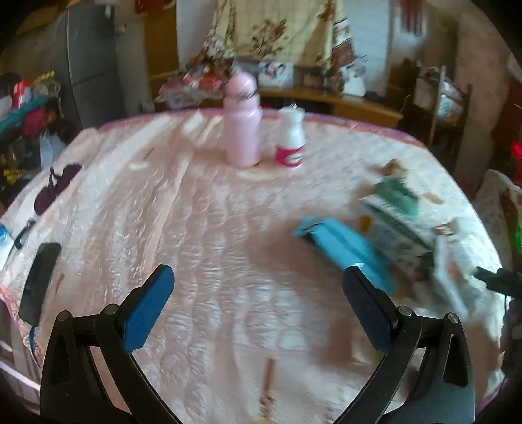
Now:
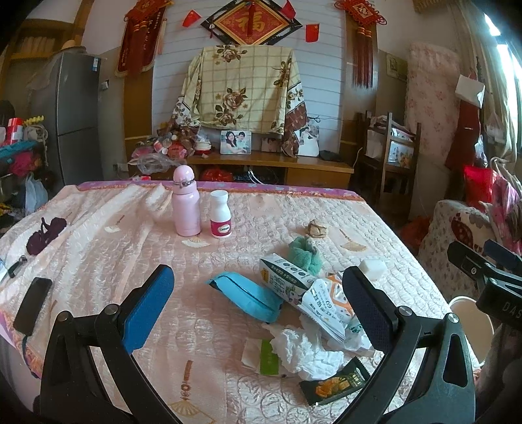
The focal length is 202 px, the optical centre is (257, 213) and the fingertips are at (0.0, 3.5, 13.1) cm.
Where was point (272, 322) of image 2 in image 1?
[391, 293]
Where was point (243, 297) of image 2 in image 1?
[349, 255]
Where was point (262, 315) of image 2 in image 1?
[379, 283]
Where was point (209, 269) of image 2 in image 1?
[282, 212]
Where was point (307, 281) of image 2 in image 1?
[427, 238]
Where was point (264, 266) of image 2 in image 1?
[365, 212]
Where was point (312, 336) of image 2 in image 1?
[433, 312]
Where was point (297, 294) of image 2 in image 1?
[415, 254]
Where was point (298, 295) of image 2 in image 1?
[415, 256]
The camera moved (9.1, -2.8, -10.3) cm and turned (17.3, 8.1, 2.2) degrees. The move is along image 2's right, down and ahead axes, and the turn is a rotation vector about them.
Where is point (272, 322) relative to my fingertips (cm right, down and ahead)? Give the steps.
In image 1: (391, 293)
Lens distortion: too large to triangulate
Estimated depth ~ 24.8 cm
Right of the camera ~ 2.0 cm
Down from the camera ~ 14.9 cm
From the fingertips = (right, down, depth) - fingertips = (2.0, 14.9, 24.8) - (0.0, 3.5, 13.1) = (2.0, 11.4, 11.7) cm
Would closing now pinch that exact spot? no
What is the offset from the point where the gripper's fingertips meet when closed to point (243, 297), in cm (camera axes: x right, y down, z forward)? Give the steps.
In image 1: (349, 255)
Lens distortion: too large to triangulate
Estimated depth ~ 27.2 cm
Right of the camera ~ -2.0 cm
Down from the camera ~ 12.1 cm
From the fingertips = (right, down, depth) - fingertips = (-2.0, 12.1, 27.2) - (0.0, 3.5, 13.1) = (-2.0, 8.6, 14.1) cm
Would closing now pinch that exact spot? no
